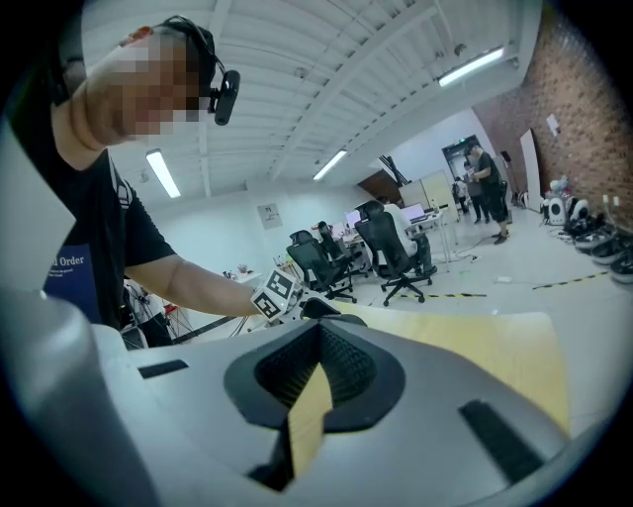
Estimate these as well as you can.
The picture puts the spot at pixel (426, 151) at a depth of 438 centimetres.
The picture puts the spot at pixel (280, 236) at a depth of 349 centimetres.
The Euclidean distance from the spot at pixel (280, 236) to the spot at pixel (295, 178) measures 180 centimetres.
